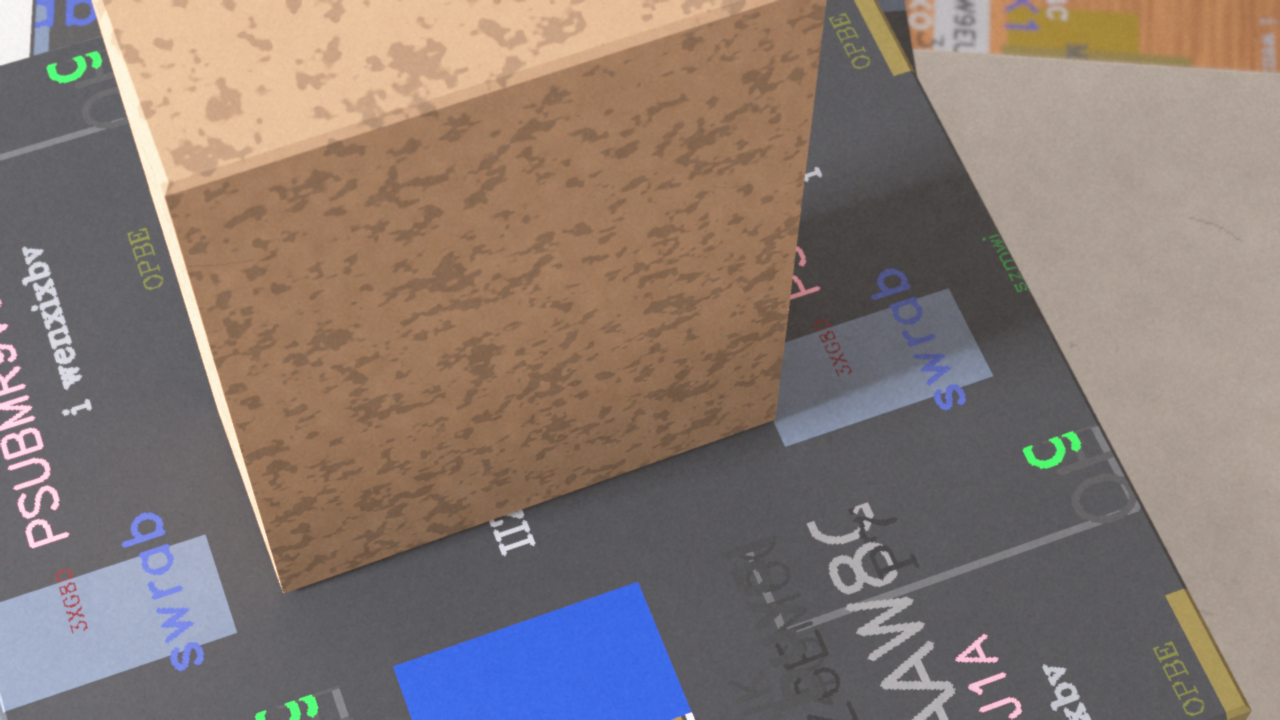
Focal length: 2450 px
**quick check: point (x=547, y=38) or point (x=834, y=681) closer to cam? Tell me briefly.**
In the comparison between point (x=547, y=38) and point (x=834, y=681), the closer to the camera is point (x=547, y=38).

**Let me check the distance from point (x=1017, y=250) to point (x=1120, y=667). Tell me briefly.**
The real-world distance between point (x=1017, y=250) and point (x=1120, y=667) is approximately 12.1 centimeters.

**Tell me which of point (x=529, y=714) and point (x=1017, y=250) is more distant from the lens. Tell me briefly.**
Of point (x=529, y=714) and point (x=1017, y=250), the more remote from the camera is point (x=1017, y=250).

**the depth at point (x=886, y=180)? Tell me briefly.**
Along the camera's viewing axis, point (x=886, y=180) is 34.6 centimeters out.

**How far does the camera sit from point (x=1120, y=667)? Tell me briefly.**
The range from the camera to point (x=1120, y=667) is 31.0 centimeters.

